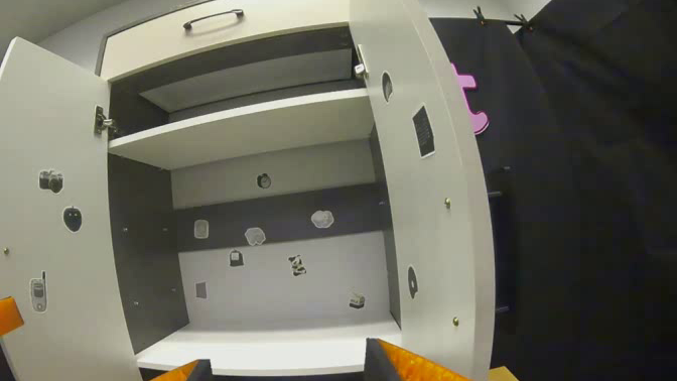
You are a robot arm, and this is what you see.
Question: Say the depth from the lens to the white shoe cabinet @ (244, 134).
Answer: The white shoe cabinet @ (244, 134) sits about 56.5 centimeters away.

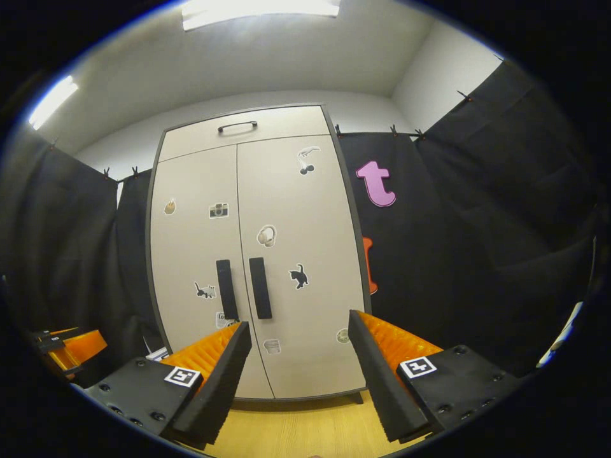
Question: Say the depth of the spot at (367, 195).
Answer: The spot at (367, 195) sits about 101.3 centimeters away.

